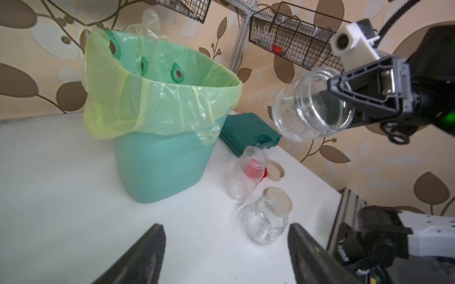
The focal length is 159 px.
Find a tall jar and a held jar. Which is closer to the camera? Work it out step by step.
Tall jar: at (246, 177), depth ≈ 37.9 cm
Held jar: at (295, 111), depth ≈ 19.7 cm
Compare the depths: 19.7 < 37.9
Closer: held jar
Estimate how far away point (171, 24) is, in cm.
54.4
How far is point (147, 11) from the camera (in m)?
0.288
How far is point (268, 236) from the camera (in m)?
0.332
